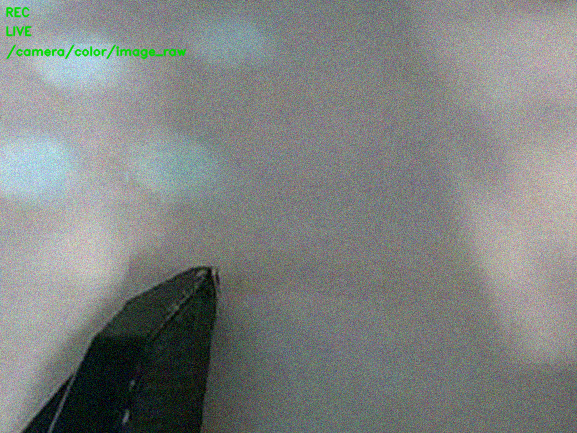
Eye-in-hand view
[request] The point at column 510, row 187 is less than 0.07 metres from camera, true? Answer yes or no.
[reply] No
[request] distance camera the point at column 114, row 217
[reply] About 0.125 metres
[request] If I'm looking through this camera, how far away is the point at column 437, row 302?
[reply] About 0.112 metres
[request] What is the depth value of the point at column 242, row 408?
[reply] About 0.103 metres
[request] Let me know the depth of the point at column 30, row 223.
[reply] About 0.124 metres
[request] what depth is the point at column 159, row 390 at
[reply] About 0.086 metres
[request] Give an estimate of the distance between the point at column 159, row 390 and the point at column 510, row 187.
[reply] About 0.066 metres
